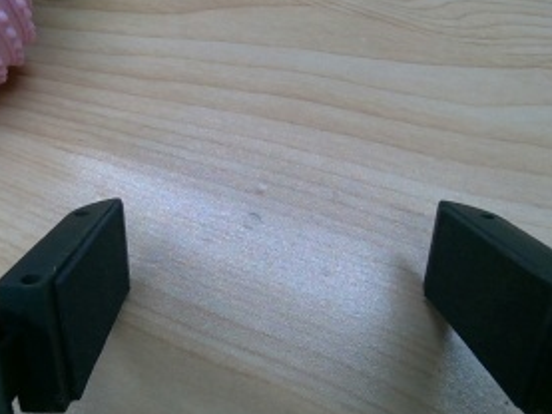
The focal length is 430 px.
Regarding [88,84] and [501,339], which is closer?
[501,339]

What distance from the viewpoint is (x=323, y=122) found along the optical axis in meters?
0.127

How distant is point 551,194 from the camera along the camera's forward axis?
0.395 ft

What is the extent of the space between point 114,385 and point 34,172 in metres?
0.062

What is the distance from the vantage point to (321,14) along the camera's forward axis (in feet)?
0.493

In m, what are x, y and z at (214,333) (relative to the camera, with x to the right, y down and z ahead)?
(-0.014, 0.029, 0.096)

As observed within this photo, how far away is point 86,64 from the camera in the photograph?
13.3 cm

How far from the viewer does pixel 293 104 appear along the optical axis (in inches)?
5.12

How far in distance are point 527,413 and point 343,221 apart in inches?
2.19

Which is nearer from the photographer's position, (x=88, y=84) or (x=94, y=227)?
(x=94, y=227)

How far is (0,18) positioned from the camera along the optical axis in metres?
0.100

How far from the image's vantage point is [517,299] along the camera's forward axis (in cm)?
7.0

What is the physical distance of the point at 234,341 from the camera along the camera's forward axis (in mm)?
96

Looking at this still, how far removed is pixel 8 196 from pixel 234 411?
7.9 cm

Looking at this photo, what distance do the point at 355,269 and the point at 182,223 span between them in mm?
44

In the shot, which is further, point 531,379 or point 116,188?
point 116,188

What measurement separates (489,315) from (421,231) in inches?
1.51

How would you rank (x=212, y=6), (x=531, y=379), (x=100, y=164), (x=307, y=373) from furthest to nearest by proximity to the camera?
(x=212, y=6) > (x=100, y=164) > (x=307, y=373) > (x=531, y=379)

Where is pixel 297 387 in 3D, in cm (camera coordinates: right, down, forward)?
(0.5, 3.9, 9.2)

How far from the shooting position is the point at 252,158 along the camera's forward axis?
0.392 feet

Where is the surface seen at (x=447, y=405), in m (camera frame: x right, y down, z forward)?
(0.036, 0.042, 0.093)

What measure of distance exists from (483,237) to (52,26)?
0.470 ft

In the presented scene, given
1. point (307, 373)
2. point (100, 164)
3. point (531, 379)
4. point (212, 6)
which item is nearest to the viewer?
point (531, 379)
